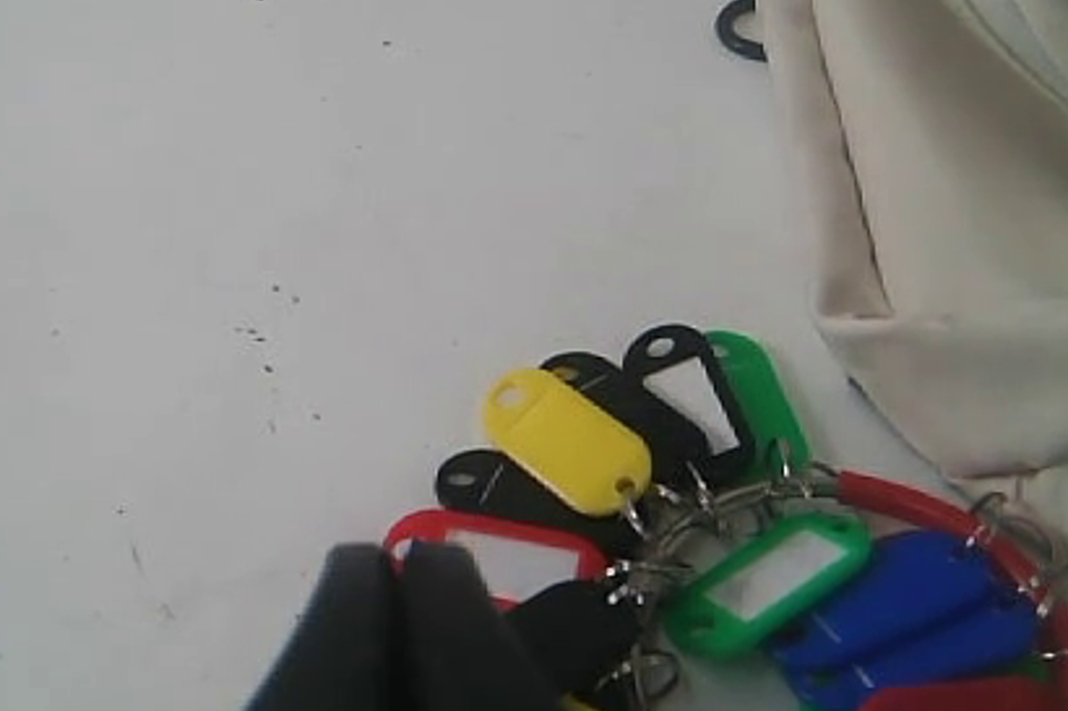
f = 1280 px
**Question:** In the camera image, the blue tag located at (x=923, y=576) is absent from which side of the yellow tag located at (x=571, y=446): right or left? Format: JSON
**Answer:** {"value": "left"}

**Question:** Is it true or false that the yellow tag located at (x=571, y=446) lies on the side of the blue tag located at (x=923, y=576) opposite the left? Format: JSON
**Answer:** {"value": "false"}

